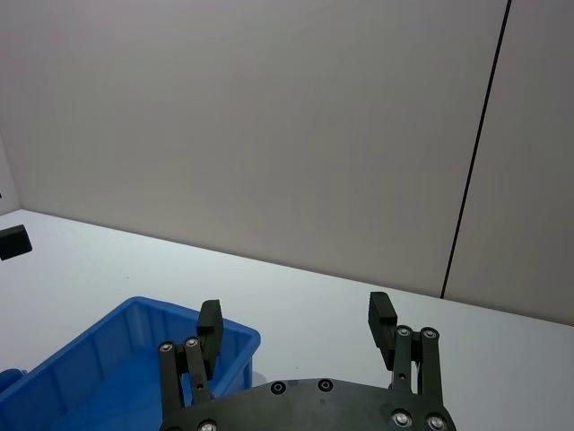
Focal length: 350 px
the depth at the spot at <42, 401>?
Approximately 33.2 centimeters.
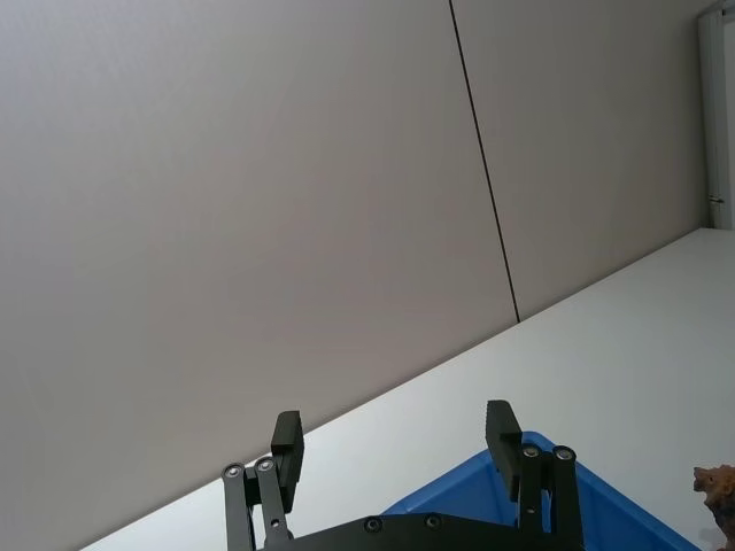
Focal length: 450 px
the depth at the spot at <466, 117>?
Approximately 59.1 centimeters.
